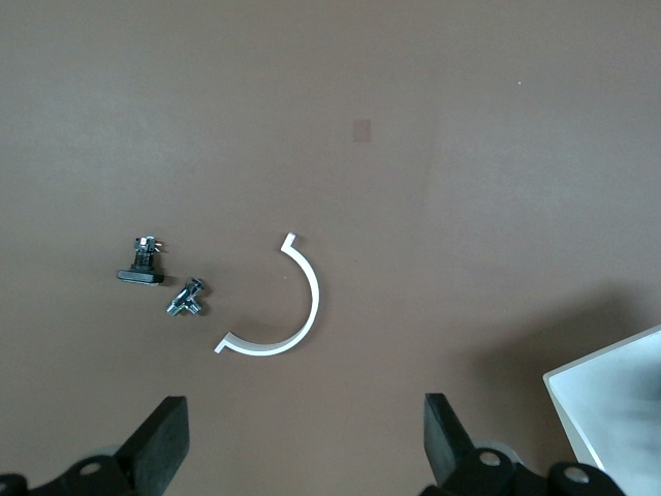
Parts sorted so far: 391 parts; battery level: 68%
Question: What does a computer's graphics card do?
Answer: It processes and renders the images shown on a display.

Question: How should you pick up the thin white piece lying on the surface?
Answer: Gently pinch it across its narrow width.

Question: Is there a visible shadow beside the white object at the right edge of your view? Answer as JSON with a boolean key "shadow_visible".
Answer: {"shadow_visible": true}

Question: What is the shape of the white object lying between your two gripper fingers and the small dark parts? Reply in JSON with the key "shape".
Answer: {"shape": "curved arc"}

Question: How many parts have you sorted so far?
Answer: 391 parts

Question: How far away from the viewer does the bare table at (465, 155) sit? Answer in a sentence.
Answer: It's 21 in away.

